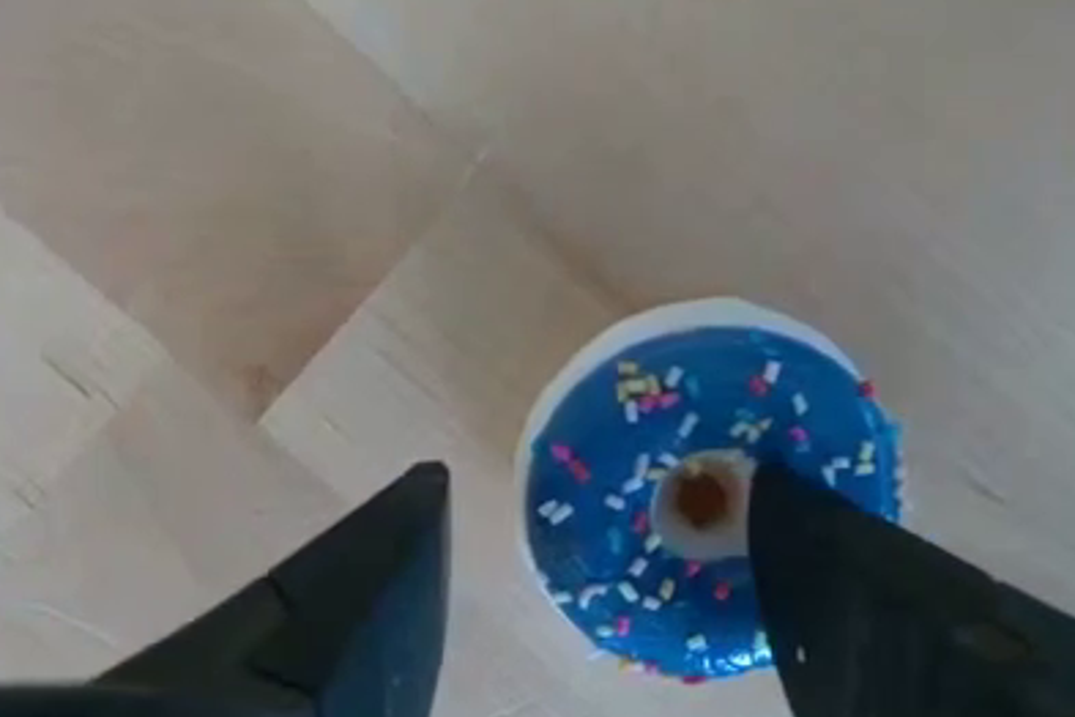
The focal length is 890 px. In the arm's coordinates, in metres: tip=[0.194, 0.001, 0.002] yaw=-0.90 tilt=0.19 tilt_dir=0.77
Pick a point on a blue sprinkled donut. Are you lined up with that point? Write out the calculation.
Blue sprinkled donut: pixel (655, 493)
Spot straight below the gripper: (615, 518)
Offset right in the image ≈ 0.003 m
Offset up in the image ≈ 0.005 m
Image right, in the arm's axes = (cos(yaw), sin(yaw)) = (cos(-0.90), sin(-0.90)) = (0.622, -0.783)
Image up, in the arm's axes = (-sin(yaw), cos(yaw)) = (0.783, 0.622)
Move = offset right × image right + offset up × image up = 0.003 × (0.622, -0.783) + 0.005 × (0.783, 0.622) = (0.006, 0.001) m
New position = tip + move = (0.194, 0.001) + (0.006, 0.001) = (0.200, 0.002) m
Distance to move = √(0.006² + 0.001²) = 0.006 m
Lined up (within 0.02 m)? 0.006 < 0.02, so yes
